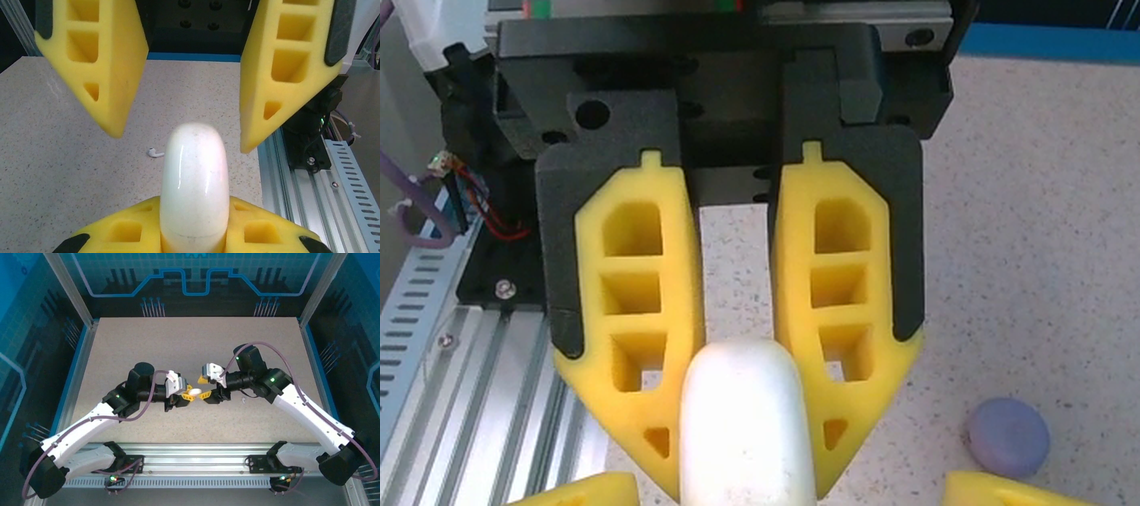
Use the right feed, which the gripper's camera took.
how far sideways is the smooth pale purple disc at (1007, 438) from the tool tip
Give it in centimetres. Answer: Right: 13.4 cm.
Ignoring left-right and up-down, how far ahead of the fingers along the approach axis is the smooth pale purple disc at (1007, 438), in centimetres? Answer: 22.8 cm.
